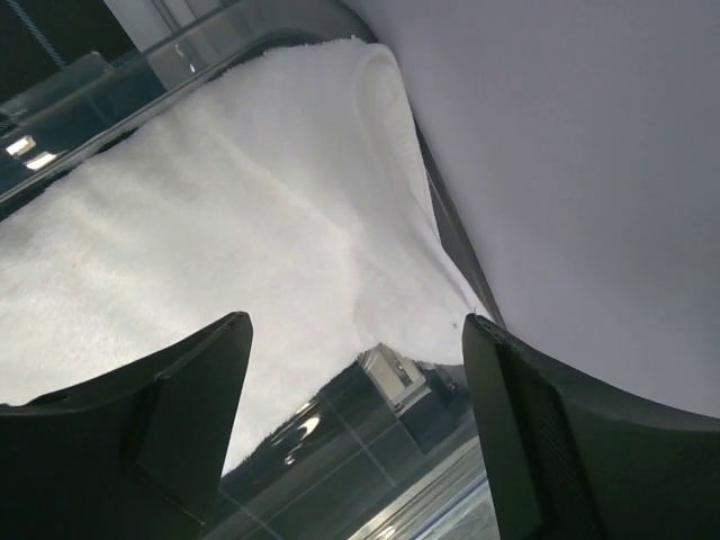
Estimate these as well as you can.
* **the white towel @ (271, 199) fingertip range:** 10.3cm
